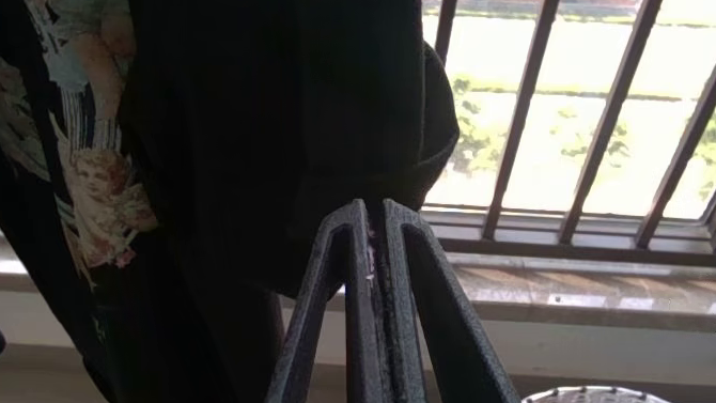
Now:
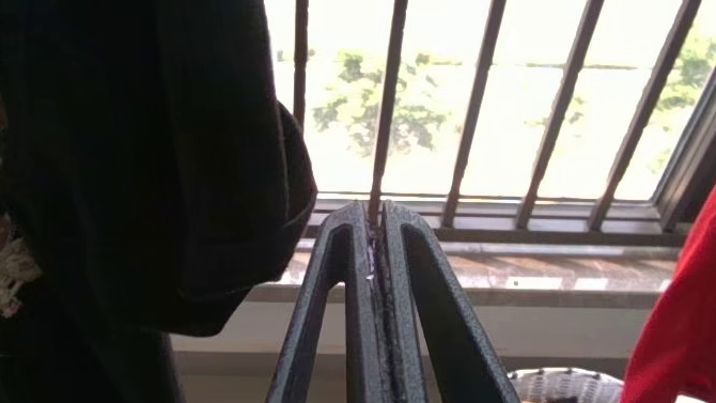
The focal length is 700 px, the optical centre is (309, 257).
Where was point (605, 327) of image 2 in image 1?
[651, 348]
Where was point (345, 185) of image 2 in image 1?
hidden
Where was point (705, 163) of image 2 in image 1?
out of view
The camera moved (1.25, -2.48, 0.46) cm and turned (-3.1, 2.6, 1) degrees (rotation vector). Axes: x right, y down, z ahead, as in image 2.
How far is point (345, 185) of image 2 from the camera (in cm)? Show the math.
Match in image 1: hidden, so can't triangulate
Depth ~ 123.2 cm
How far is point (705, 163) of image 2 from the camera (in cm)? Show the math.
Match in image 1: out of view, so can't triangulate
Depth ~ 114.4 cm
